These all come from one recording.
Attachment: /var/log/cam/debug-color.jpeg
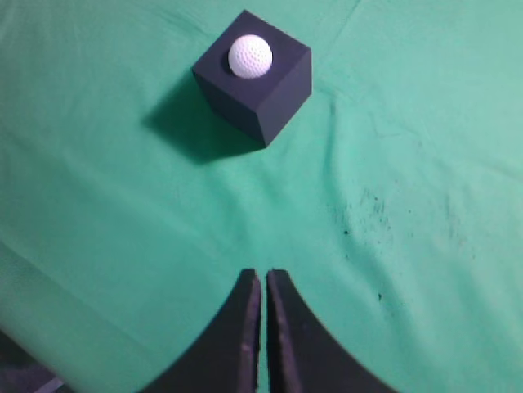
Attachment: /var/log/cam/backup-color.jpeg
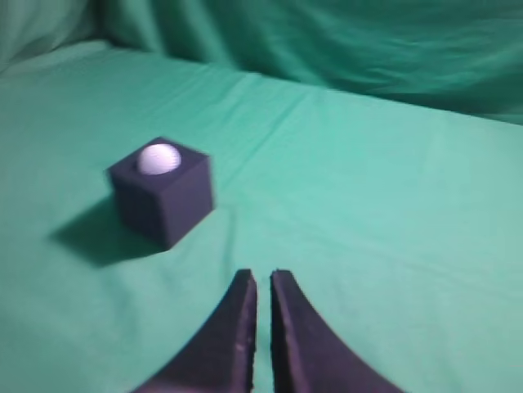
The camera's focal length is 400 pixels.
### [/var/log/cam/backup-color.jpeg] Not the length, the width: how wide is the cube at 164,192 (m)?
0.120 metres.

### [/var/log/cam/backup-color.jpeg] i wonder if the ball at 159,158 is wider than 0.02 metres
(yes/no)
Yes.

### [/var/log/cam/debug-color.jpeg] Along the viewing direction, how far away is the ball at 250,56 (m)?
0.356 metres.

